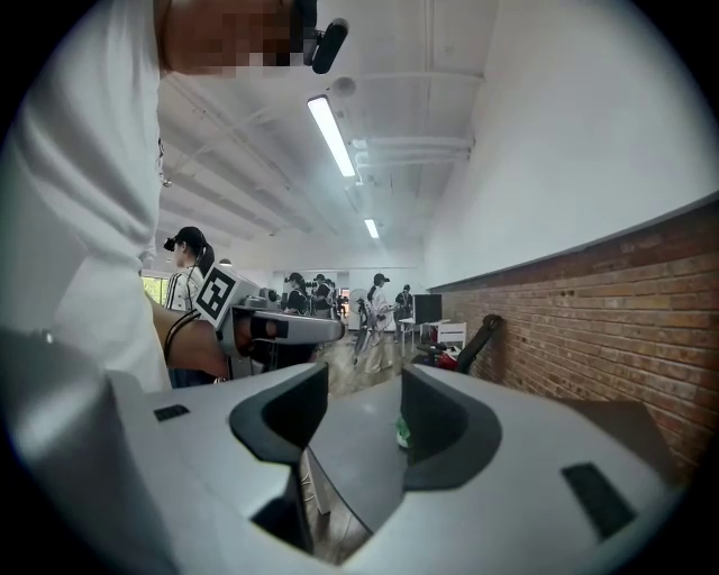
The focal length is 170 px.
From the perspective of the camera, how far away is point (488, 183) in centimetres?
123.5

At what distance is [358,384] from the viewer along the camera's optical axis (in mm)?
2164

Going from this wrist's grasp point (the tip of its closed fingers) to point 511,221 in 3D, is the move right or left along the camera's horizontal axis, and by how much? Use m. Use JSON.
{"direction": "right", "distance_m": 1.132}

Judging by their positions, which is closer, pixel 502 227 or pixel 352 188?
pixel 502 227

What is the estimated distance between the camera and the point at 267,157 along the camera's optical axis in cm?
228.9

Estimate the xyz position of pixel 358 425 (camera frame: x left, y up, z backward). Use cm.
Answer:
(1.5, -51.0, -49.6)

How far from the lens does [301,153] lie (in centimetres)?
228.6

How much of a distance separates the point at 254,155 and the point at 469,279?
12.119 feet

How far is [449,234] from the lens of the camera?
8.416 feet

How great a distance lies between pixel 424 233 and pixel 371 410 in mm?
5029

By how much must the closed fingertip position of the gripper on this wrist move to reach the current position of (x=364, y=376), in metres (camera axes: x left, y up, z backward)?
(-0.028, -1.417, -2.310)

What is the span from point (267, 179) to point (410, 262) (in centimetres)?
428.7

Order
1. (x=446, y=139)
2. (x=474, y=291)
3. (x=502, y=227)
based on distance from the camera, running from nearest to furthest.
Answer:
(x=502, y=227) → (x=446, y=139) → (x=474, y=291)

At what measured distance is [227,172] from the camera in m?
2.42

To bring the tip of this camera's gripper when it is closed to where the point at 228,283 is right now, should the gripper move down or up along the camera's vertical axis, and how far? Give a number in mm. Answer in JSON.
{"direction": "up", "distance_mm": 51}

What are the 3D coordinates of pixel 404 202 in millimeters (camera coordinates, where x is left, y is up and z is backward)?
(-890, 1692, -3354)

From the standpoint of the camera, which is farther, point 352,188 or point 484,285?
point 352,188

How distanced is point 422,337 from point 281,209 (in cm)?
508.6

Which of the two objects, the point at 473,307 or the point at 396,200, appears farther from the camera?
the point at 396,200

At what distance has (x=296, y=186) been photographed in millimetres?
3231

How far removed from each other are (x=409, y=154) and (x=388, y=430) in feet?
7.60

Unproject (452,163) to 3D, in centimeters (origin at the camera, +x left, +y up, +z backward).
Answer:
(-130.8, 174.8, -201.6)

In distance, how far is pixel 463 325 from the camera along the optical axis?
77.77 inches

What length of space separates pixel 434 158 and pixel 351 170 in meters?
1.08

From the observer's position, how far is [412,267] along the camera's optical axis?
500.9 centimetres

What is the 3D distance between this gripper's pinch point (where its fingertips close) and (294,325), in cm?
10.0

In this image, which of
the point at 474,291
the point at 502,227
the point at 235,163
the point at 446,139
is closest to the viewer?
the point at 502,227
